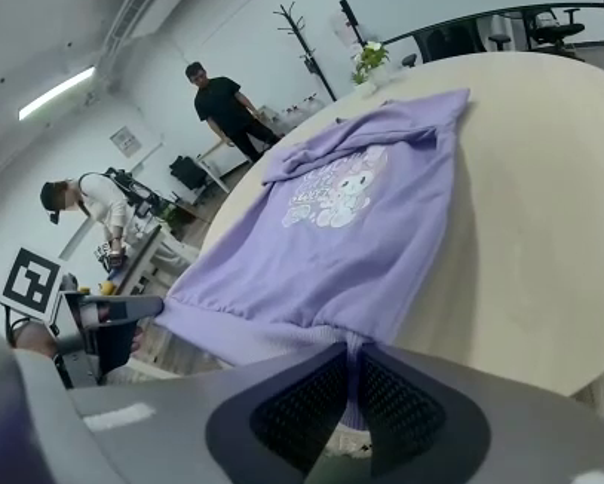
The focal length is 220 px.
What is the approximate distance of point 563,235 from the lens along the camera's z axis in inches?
4.04

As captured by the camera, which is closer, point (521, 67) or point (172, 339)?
point (521, 67)

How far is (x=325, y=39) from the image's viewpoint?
2.259 metres

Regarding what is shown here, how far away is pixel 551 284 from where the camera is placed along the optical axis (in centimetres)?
9.6

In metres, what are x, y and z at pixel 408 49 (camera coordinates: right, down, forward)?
(1.179, -2.400, 2.019)

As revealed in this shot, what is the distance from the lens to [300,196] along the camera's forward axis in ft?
1.218

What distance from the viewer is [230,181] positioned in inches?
166.51

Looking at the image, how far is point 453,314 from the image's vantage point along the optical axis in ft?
0.457

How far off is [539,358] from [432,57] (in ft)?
6.011

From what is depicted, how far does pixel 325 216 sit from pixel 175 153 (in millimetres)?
5550

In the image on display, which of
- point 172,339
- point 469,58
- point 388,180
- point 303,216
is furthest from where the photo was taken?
point 172,339

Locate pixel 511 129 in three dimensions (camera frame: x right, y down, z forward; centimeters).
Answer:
(27.0, -15.4, 19.6)

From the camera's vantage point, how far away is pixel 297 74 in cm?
275.1

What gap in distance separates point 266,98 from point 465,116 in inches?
142.66

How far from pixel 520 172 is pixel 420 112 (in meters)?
0.205

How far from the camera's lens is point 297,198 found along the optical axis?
375 mm

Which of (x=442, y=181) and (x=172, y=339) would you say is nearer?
(x=442, y=181)

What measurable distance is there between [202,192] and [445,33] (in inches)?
196.37

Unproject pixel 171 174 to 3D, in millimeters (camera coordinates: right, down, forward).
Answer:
(-2804, -1377, 4542)

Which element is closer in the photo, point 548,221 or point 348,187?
point 548,221

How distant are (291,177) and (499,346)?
0.425 meters

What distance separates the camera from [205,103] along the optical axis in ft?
7.697

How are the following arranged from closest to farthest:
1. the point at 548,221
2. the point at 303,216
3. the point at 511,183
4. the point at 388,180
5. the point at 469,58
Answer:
the point at 548,221 < the point at 511,183 < the point at 388,180 < the point at 303,216 < the point at 469,58
